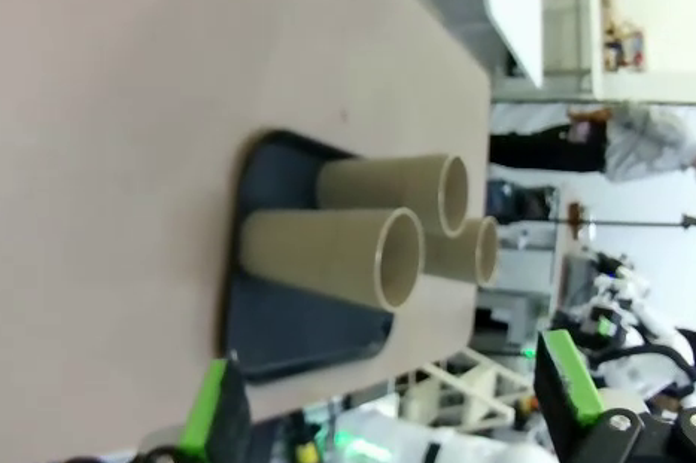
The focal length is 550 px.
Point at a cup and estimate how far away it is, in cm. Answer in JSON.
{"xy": [355, 256], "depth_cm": 43.6}
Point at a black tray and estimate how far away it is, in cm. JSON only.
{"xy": [282, 331], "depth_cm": 56.9}
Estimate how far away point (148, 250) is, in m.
0.423
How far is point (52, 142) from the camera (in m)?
0.349
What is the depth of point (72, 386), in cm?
34.9
